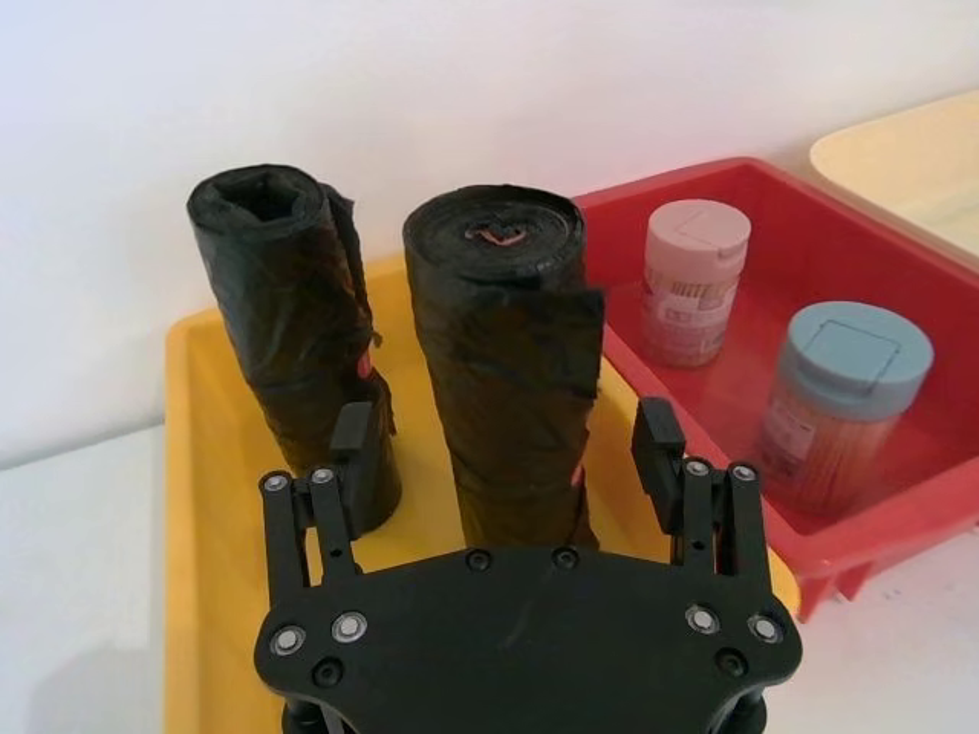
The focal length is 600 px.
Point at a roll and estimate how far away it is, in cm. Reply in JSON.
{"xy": [273, 230], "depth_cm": 18.0}
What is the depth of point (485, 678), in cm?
9.9
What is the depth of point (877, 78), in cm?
42.7
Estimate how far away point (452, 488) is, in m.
0.303
